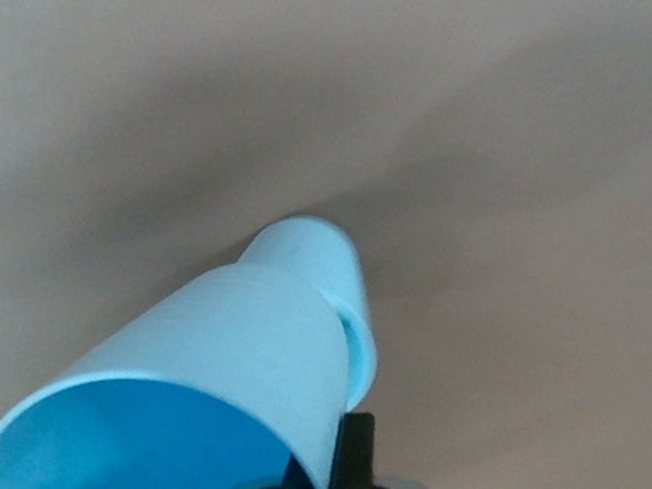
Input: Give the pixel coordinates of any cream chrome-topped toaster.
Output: no cream chrome-topped toaster visible
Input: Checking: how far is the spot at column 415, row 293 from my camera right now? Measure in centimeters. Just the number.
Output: 35.0
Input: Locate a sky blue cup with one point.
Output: column 200, row 381
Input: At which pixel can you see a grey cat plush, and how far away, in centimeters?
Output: not visible
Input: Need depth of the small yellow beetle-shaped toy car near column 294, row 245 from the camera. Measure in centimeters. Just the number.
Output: no small yellow beetle-shaped toy car in this image
